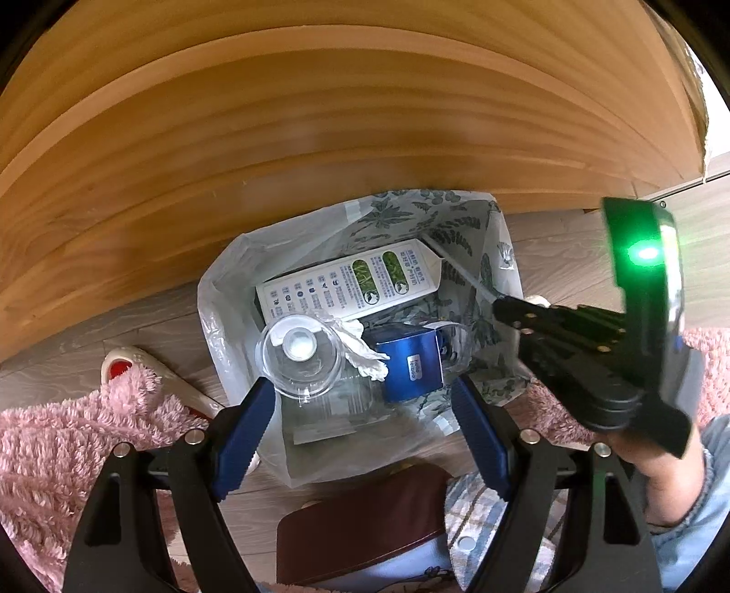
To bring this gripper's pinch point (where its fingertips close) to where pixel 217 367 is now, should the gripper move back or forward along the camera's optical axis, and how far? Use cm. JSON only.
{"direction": "forward", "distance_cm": 5.0}

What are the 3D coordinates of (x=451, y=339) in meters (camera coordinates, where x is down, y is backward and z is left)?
(0.042, -0.359, -0.119)

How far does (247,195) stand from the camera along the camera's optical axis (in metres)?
0.144

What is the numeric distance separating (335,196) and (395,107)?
0.091m

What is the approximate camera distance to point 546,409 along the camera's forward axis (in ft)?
0.898

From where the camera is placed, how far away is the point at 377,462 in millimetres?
197

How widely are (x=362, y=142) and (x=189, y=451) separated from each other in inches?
5.92

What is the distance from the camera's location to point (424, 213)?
0.787ft

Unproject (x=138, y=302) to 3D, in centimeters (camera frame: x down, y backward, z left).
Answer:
(-0.9, -33.4, 34.7)

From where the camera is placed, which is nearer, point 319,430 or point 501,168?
point 501,168

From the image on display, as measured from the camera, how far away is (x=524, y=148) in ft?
0.514

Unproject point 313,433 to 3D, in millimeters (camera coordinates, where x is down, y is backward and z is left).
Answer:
(117, -243, 45)

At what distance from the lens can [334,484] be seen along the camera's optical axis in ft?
1.222

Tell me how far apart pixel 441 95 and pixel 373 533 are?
1.147ft

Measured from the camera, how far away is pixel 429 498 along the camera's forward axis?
0.252 metres

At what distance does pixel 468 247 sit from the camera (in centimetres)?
29.2

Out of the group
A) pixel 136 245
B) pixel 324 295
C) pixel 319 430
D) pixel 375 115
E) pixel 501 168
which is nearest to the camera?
pixel 375 115

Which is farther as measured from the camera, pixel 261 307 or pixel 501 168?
pixel 261 307

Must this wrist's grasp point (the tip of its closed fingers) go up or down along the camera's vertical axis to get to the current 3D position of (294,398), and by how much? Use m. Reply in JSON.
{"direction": "down", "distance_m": 0.045}

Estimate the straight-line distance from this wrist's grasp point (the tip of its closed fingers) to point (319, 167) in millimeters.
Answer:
115

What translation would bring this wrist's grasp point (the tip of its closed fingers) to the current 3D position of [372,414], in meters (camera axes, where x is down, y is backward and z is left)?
(0.066, -0.122, -0.011)

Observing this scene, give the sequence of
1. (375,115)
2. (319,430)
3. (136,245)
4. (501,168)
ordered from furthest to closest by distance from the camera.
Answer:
(319,430)
(501,168)
(136,245)
(375,115)

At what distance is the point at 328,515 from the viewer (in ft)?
0.864

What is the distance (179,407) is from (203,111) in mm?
271

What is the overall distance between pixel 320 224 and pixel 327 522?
1.015 ft

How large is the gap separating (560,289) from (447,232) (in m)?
0.379

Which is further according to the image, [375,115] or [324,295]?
[324,295]
